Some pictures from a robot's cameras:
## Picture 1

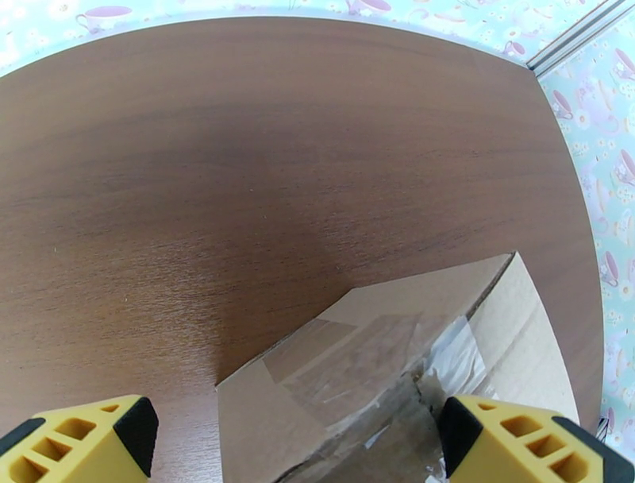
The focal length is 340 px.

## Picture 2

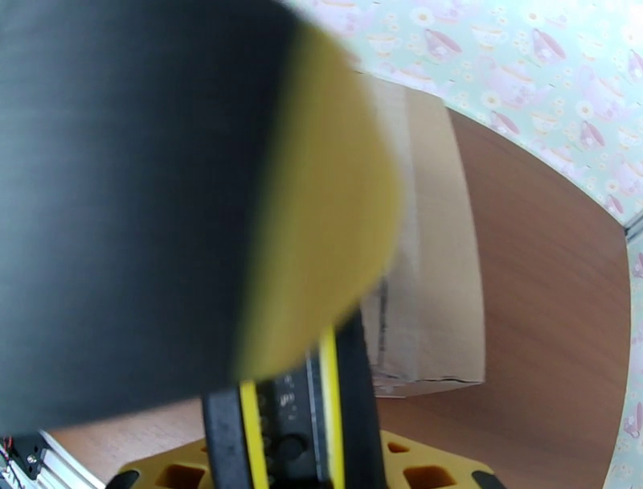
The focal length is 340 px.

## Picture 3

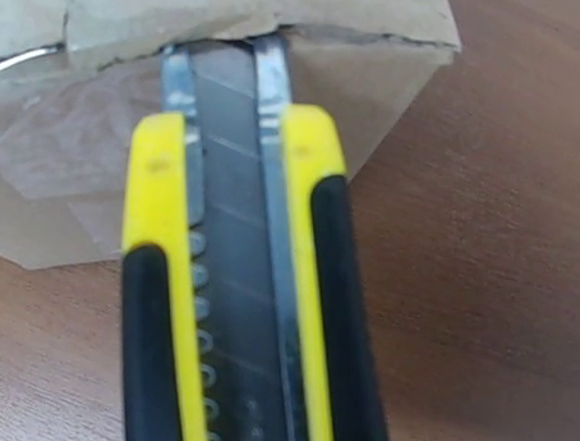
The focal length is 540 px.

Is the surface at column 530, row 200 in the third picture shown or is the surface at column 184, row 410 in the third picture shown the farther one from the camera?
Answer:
The surface at column 530, row 200 in the third picture shown is further.
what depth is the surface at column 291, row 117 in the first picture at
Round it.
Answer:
The camera is 0.27 meters from the surface at column 291, row 117 in the first picture.
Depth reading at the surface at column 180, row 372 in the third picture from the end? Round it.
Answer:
About 0.22 meters from the camera.
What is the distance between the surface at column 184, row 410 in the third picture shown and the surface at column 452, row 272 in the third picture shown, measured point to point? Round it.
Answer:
It's about 0.21 meters.
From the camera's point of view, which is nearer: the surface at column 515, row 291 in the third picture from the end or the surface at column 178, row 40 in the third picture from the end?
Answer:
The surface at column 515, row 291 in the third picture from the end is nearer the lens.
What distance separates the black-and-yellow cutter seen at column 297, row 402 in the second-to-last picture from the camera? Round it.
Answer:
The depth is 0.06 meters.
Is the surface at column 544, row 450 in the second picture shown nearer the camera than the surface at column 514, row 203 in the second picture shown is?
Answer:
yes
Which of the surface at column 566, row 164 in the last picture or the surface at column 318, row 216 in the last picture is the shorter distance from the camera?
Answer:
Looks like the surface at column 318, row 216 in the last picture.
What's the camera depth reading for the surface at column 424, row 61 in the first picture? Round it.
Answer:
Its depth is about 0.33 meters.
